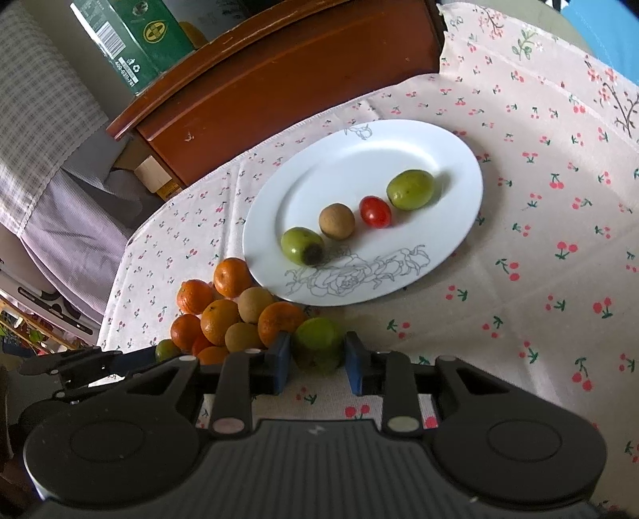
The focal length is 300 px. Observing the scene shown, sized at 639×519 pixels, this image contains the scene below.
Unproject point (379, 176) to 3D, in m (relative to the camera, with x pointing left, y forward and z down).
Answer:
(-0.054, 0.239, -0.078)

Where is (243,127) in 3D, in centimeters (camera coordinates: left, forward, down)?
(9.9, 36.5, -19.1)

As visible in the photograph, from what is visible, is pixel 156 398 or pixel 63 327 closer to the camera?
pixel 156 398

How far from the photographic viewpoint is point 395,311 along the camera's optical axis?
168 mm

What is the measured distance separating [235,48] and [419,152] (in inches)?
9.49

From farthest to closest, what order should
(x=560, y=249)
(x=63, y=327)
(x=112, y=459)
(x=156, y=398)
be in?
(x=63, y=327) → (x=560, y=249) → (x=156, y=398) → (x=112, y=459)

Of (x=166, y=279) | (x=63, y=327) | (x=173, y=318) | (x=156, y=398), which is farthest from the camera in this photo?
(x=63, y=327)

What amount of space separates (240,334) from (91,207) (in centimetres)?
51.9

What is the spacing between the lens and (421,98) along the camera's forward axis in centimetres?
29.2

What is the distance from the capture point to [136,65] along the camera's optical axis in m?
0.258

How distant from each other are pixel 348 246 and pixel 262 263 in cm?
6.7

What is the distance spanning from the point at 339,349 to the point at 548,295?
4.73 inches

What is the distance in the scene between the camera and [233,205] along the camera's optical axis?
326 mm

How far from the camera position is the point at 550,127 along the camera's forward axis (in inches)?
6.95

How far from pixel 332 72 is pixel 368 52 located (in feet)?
0.181

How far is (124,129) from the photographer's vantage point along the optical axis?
0.319 metres

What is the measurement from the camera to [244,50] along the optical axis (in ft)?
0.908

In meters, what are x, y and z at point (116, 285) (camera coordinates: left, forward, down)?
(0.294, 0.368, 0.025)

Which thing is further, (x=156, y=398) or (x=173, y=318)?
(x=173, y=318)

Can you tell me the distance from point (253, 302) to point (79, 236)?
55.7 centimetres

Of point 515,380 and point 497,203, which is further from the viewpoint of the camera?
point 497,203

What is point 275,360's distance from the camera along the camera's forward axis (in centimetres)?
10.1

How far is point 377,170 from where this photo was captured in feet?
0.801
